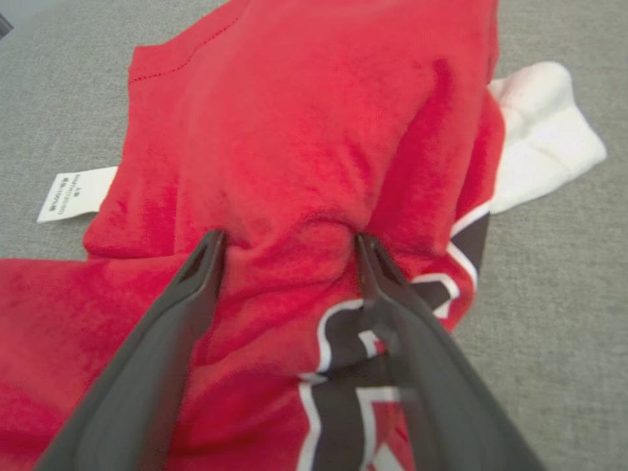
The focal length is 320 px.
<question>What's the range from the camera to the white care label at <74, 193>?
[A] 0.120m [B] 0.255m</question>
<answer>[A] 0.120m</answer>
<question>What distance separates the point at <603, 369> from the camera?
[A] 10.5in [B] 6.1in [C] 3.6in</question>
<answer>[C] 3.6in</answer>
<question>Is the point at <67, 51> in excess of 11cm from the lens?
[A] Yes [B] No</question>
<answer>[A] Yes</answer>
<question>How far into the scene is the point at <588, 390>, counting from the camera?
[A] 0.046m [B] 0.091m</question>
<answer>[B] 0.091m</answer>
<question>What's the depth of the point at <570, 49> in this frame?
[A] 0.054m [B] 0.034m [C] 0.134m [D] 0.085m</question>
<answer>[C] 0.134m</answer>
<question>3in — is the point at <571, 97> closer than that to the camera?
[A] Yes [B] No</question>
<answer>[B] No</answer>
